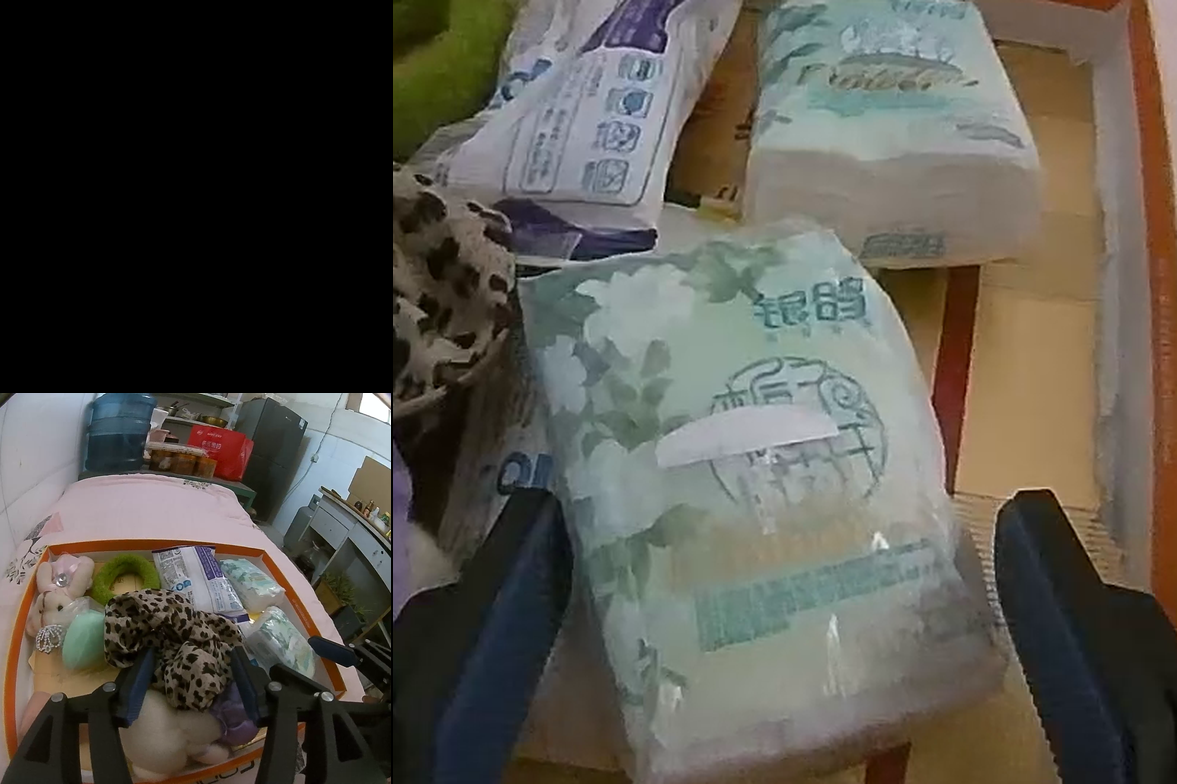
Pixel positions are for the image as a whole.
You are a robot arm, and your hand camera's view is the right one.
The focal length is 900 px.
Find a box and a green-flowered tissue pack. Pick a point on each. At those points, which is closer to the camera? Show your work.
Box: pixel (1157, 299), depth ≈ 15.6 cm
Green-flowered tissue pack: pixel (749, 473), depth ≈ 11.4 cm
Compare the depths: 11.4 < 15.6
Answer: green-flowered tissue pack
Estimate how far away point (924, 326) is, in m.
0.174
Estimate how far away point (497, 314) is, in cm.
13.6
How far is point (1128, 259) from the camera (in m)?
0.176
